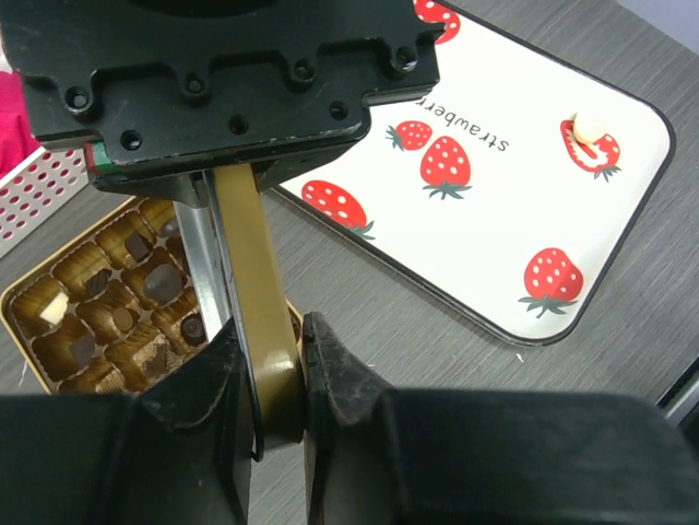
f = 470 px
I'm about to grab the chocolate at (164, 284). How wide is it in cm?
3.1 cm
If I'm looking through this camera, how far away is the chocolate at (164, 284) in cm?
38.6 cm
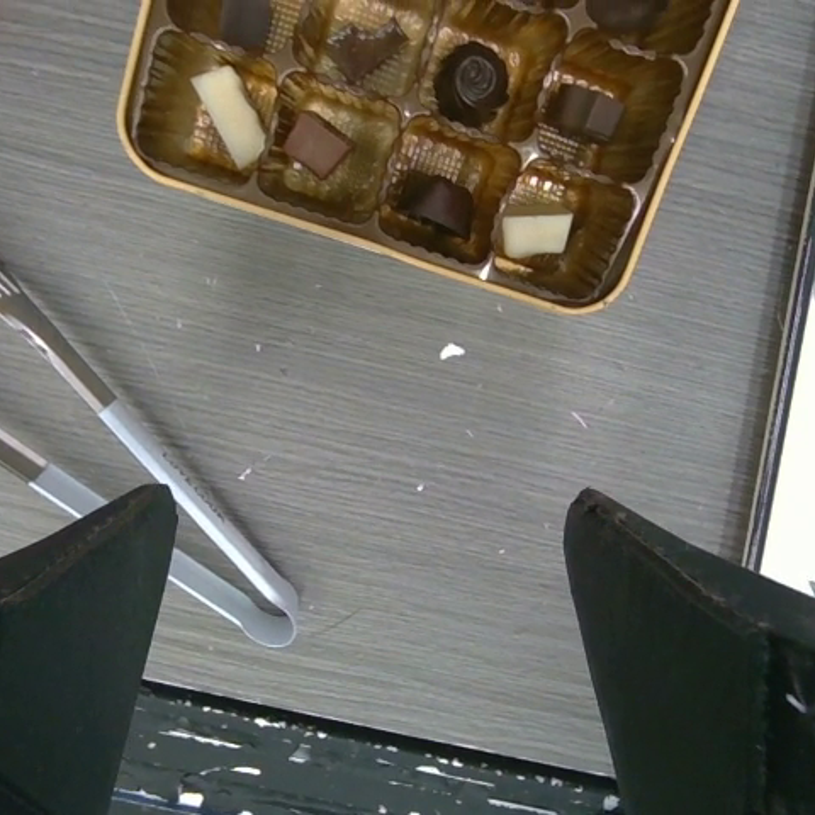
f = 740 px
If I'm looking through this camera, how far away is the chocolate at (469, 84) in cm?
26.7 cm
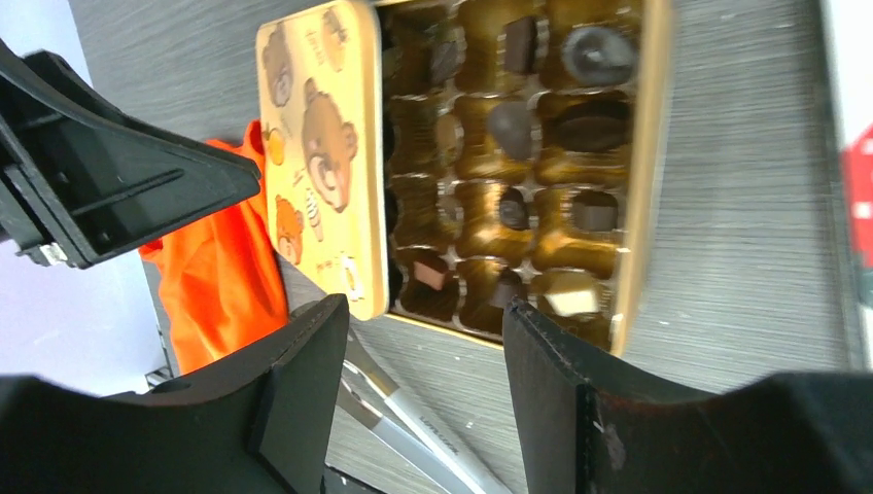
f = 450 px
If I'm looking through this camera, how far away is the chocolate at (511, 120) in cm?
23.3 cm
